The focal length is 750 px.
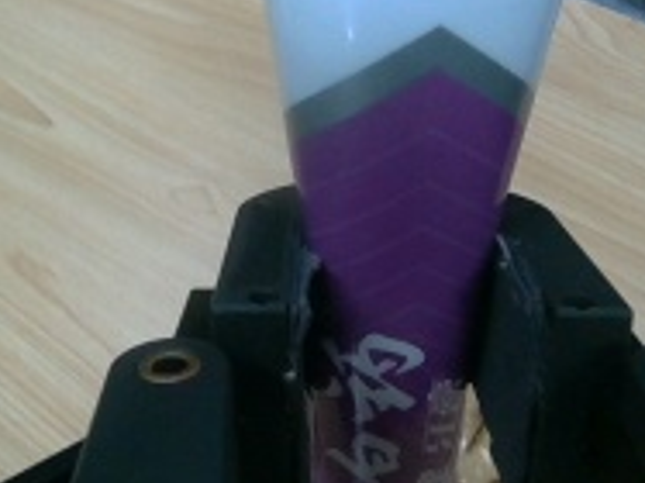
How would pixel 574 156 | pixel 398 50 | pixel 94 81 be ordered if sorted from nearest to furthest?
pixel 398 50
pixel 574 156
pixel 94 81

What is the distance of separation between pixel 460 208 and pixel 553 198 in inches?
8.52

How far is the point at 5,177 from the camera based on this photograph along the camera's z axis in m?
0.291

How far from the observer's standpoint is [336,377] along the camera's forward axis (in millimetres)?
92

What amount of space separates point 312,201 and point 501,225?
24 millimetres

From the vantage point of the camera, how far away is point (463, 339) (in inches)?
3.58

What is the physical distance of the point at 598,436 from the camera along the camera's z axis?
7.7 cm

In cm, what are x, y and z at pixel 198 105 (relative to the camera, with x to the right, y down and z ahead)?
(-5.2, -5.7, 31.2)

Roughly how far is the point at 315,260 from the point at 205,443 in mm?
32

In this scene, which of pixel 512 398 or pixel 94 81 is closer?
pixel 512 398

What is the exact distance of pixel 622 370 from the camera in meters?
0.073

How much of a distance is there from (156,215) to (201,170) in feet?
0.086

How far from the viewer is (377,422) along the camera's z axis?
9.3 centimetres

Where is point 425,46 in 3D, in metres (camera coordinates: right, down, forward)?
(0.010, -0.019, 0.074)

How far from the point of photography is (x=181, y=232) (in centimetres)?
27.8

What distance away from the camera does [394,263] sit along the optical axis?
85mm

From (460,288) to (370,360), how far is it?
0.045ft

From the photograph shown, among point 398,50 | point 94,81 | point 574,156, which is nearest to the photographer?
point 398,50

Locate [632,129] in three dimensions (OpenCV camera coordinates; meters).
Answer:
(0.127, -0.046, 0.306)

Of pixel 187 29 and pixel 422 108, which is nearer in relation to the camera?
pixel 422 108

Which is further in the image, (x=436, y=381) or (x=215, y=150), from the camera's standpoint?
(x=215, y=150)

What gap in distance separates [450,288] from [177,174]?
22.0 centimetres

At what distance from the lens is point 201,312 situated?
8.5cm
